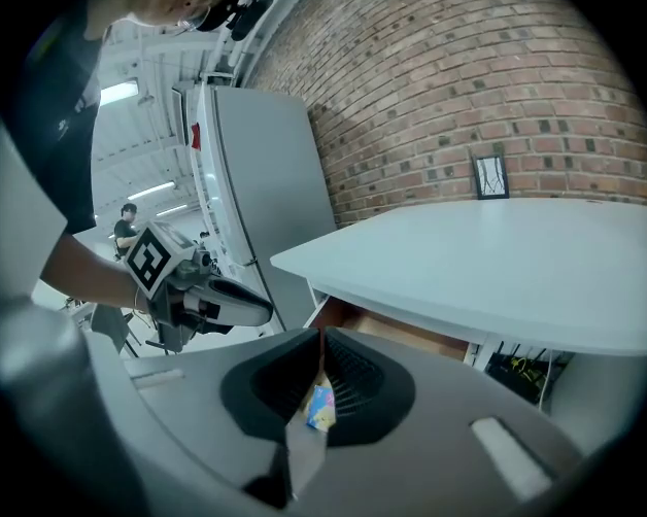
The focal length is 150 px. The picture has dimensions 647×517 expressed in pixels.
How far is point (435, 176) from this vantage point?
0.476 meters

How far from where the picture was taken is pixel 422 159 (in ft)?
1.576

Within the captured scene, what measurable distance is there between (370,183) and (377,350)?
777mm

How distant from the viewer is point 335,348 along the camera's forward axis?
91mm

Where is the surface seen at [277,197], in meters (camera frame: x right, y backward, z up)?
(-0.205, -0.651, 0.274)

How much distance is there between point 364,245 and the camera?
8.96 inches

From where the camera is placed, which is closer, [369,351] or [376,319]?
[369,351]

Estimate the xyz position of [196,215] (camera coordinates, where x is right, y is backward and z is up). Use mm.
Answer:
(-4808, -4787, 1583)

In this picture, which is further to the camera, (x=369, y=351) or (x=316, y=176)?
(x=316, y=176)

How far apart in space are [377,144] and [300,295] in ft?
2.661

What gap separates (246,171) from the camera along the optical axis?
0.545 metres

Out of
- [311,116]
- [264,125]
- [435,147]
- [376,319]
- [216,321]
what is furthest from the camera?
[311,116]

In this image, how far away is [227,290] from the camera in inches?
8.49

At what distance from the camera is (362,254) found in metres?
0.194

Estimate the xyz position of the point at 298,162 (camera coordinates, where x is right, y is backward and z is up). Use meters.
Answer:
(-0.127, -0.697, 0.483)

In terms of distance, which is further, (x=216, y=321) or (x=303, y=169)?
(x=303, y=169)

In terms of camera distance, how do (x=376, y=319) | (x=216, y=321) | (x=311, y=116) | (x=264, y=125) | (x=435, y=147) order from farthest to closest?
(x=311, y=116), (x=264, y=125), (x=435, y=147), (x=376, y=319), (x=216, y=321)

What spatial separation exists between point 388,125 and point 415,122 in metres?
0.118

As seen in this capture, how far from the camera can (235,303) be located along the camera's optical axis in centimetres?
16.5

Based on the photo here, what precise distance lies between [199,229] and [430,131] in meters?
6.694

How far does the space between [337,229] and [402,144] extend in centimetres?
60.7

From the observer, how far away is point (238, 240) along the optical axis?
22.34 inches

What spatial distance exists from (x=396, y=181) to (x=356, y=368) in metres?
0.724
